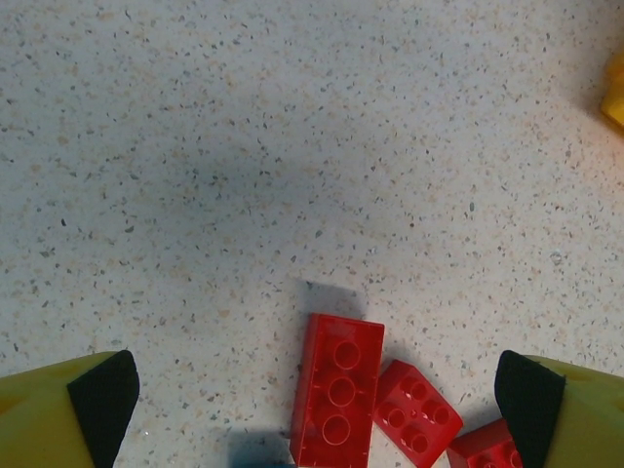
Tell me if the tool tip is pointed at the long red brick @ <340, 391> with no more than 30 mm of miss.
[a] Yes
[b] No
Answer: [b]
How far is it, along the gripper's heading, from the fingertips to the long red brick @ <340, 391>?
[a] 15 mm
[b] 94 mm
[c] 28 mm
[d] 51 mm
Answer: [d]
